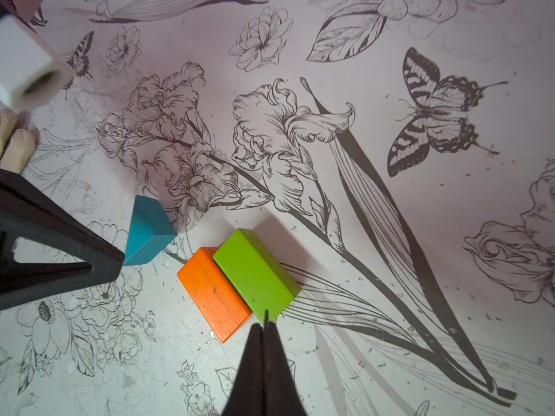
Looking through the camera, pixel (36, 235) is about 4.4 inches away.
Looking through the camera, pixel (531, 263) is about 6.2 inches away.
Looking through the camera, pixel (432, 173) is about 7.0 inches away.
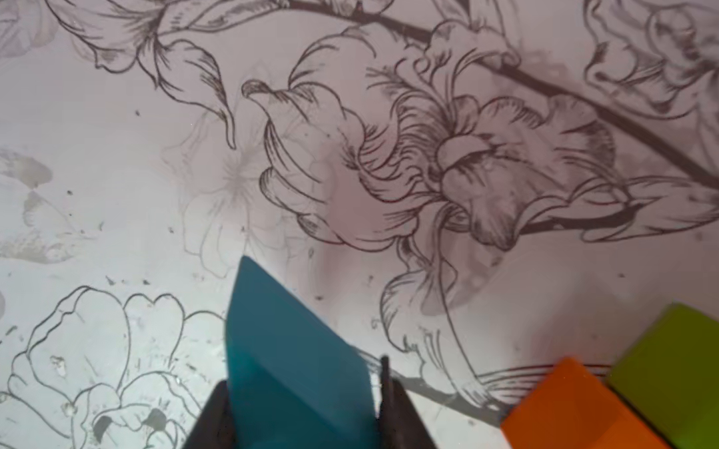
Looking through the camera, pixel (449, 74) is about 5.4 inches away.
Looking through the camera, pixel (130, 434) is about 6.0 inches away.
Looking through the camera, pixel (181, 190) is about 5.5 inches away.
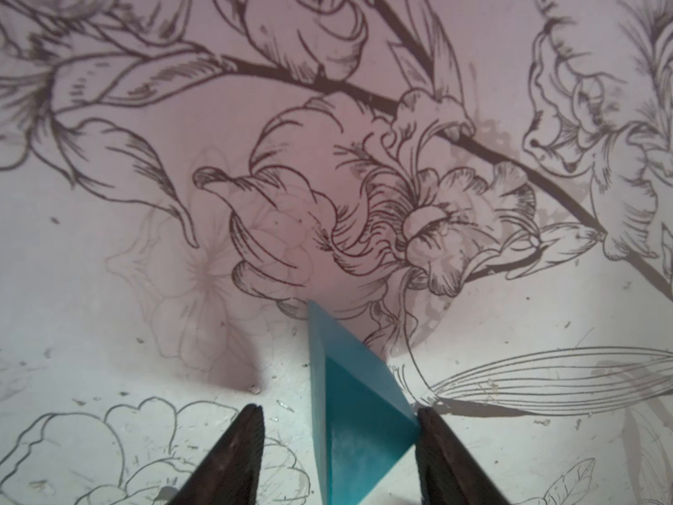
Looking through the camera, pixel (634, 366) is about 5.7 inches away.
Looking through the camera, pixel (310, 273) is about 3.8 inches away.
Looking through the camera, pixel (310, 465) is about 4.7 inches away.
